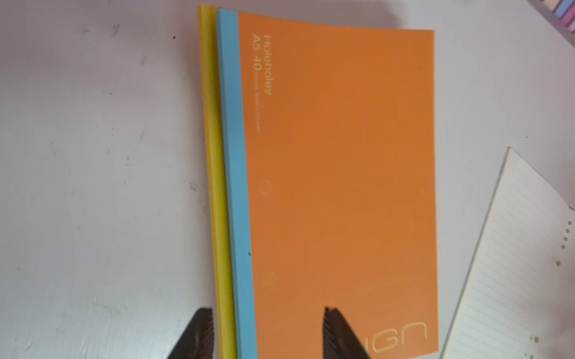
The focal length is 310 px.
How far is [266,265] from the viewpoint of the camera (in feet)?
0.564

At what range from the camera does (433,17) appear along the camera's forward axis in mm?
258

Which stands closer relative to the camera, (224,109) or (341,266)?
(224,109)

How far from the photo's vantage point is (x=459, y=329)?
315 mm

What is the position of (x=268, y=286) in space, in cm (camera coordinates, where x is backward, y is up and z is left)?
(-17.4, -5.4, 1.1)

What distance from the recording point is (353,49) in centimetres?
18.3

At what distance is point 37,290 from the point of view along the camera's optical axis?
14.5 centimetres

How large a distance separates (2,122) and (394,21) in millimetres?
253

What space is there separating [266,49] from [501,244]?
31.5 cm

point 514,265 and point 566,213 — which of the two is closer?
point 514,265

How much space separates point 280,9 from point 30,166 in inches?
6.22

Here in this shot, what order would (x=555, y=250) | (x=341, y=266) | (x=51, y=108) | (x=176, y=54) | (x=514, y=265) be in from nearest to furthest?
1. (x=51, y=108)
2. (x=176, y=54)
3. (x=341, y=266)
4. (x=514, y=265)
5. (x=555, y=250)

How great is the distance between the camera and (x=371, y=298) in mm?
214

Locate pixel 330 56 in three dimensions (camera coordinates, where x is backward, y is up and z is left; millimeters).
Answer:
(-175, 66, -24)

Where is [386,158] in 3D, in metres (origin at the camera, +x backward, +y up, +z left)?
(-0.206, 0.013, -0.063)

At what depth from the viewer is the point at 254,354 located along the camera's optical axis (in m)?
0.175

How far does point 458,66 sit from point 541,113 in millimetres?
150

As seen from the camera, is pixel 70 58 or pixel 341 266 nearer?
pixel 70 58

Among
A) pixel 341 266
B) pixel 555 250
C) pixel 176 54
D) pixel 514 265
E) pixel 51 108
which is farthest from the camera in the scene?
pixel 555 250

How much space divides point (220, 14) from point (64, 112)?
87mm

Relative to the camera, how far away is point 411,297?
233 mm

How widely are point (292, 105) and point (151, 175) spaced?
0.274ft

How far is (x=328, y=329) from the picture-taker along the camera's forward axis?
92 mm
